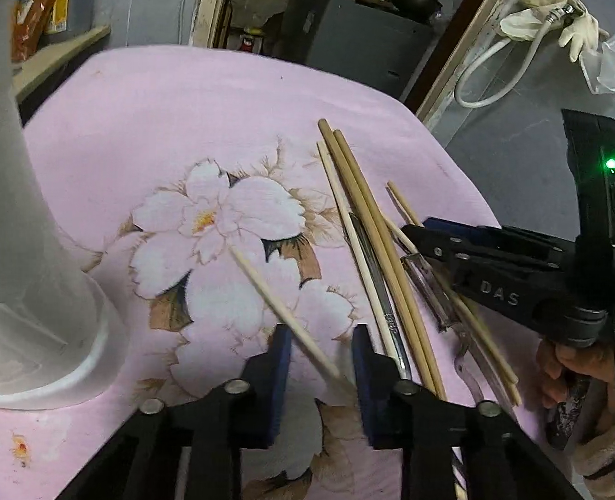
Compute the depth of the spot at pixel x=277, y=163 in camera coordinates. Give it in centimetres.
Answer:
19 cm
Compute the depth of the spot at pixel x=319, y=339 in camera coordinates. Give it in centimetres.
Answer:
13 cm
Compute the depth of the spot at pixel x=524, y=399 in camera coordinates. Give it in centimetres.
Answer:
13 cm
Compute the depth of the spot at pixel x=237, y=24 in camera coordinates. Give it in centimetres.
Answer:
129 cm
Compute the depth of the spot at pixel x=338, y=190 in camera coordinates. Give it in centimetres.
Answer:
20 cm
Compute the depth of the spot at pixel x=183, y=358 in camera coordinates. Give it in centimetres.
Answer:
10 cm
